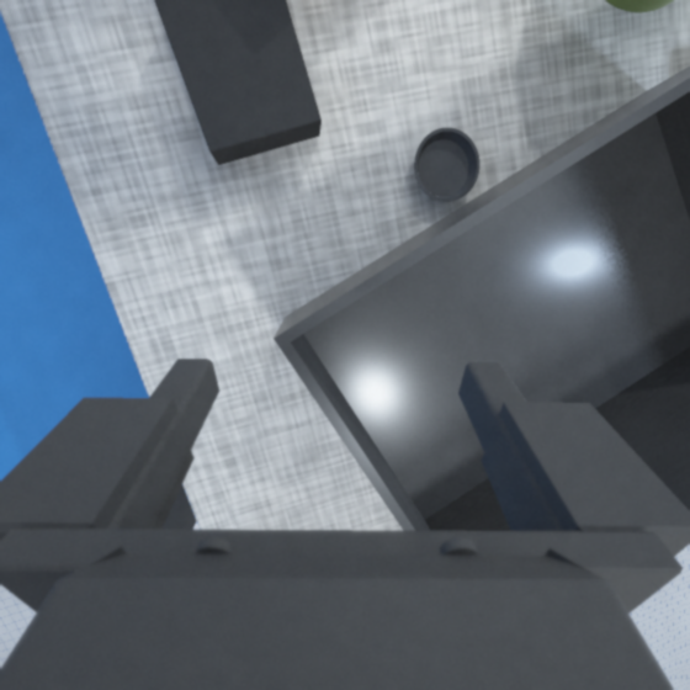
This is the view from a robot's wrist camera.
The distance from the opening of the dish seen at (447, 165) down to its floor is 8 millimeters.
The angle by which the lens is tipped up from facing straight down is 12°.
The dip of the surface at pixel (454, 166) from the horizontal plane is 0°.
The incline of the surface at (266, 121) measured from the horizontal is 0°.
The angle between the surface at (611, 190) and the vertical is 90°.
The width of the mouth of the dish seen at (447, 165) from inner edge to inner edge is 55 millimeters.
